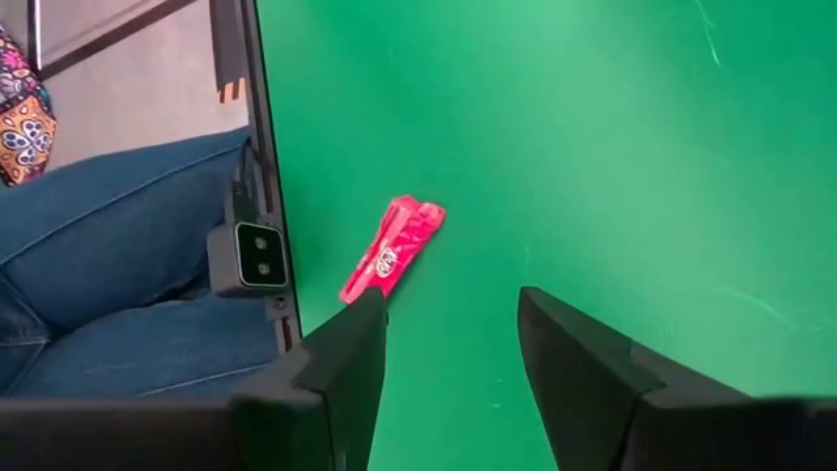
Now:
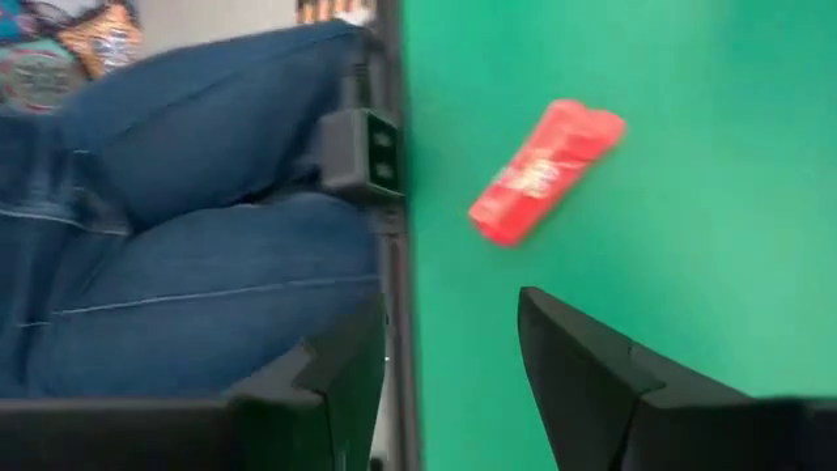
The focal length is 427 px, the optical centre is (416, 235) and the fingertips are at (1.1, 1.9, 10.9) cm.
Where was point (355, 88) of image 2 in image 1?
[234, 202]
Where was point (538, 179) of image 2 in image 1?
[385, 263]
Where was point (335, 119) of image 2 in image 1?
[220, 231]
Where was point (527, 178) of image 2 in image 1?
[377, 263]
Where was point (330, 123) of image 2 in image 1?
[217, 235]
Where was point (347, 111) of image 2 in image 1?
[226, 225]
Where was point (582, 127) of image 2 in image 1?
[415, 217]
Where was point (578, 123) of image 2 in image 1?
[412, 214]
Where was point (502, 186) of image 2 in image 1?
[362, 271]
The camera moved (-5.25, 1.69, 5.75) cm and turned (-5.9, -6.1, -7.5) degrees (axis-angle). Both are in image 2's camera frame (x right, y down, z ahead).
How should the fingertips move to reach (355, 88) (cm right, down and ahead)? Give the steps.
Match in image 1: (234, 202)
Lens distortion: small
Corrected for the turn = (234, 202) rotated by (5.9, 6.1, 7.5) degrees = (292, 139)
Shift in x = 292 - 355 = -63 px
Pixels from centre = 292 - 416 = -124 px
Depth = (focal length · move right - pixels from centre · move ahead) / shift = (427 · (-5.25) - (-124) · 5.75) / (-63) = (-2241.75 - (-713)) / (-63) = -1528.75 / (-63) = 24.3 cm
Right of the camera = (x - centre x) · depth / focal length = (355 - 416) · 24.3 / 427 = -3.5 cm
Down from the camera = (y - centre y) · depth / focal length = (88 - 235) · 24.3 / 427 = -8.4 cm
From the fingertips = (right, down, depth) - fingertips = (-3.5, -8.4, 24.3) - (1.1, 1.9, 10.9) = (-4.6, -10.3, 13.4) cm
Between the fingers? no
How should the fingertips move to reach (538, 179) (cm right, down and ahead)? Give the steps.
Match in image 1: (385, 263)
Lens distortion: small
Corrected for the turn = (385, 263) rotated by (5.9, 6.1, 7.5) degrees = (430, 218)
Shift in x = 430 - 538 = -108 px
Pixels from centre = 430 - 416 = 14 px
Depth = (focal length · move right - pixels from centre · move ahead) / shift = (427 · (-5.25) - 14 · 5.75) / (-108) = (-2241.75 - 80.5) / (-108) = -2322.25 / (-108) = 21.5 cm
Right of the camera = (x - centre x) · depth / focal length = (538 - 416) · 21.5 / 427 = 6.1 cm
Down from the camera = (y - centre y) · depth / focal length = (179 - 235) · 21.5 / 427 = -2.8 cm
From the fingertips = (right, down, depth) - fingertips = (6.1, -2.8, 21.5) - (1.1, 1.9, 10.9) = (5.0, -4.7, 10.6) cm
Between the fingers? no
